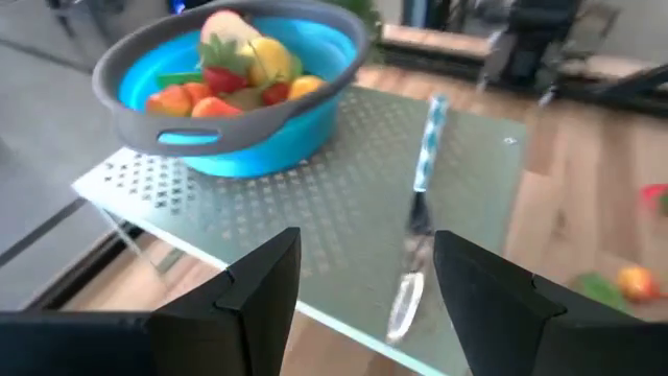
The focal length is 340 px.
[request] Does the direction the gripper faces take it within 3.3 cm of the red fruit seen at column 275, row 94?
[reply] Nope.
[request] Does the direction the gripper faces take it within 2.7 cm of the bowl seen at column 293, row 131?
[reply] Nope.
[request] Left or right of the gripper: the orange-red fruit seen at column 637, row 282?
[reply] Right.
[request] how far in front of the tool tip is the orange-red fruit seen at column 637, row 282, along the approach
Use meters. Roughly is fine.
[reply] 0.19 m.
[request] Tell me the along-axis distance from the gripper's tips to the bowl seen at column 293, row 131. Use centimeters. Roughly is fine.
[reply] 13 cm.
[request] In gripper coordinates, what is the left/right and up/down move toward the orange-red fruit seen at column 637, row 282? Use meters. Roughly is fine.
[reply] Right 0.29 m and down 0.14 m.
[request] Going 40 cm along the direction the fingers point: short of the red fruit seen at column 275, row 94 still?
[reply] Nope.
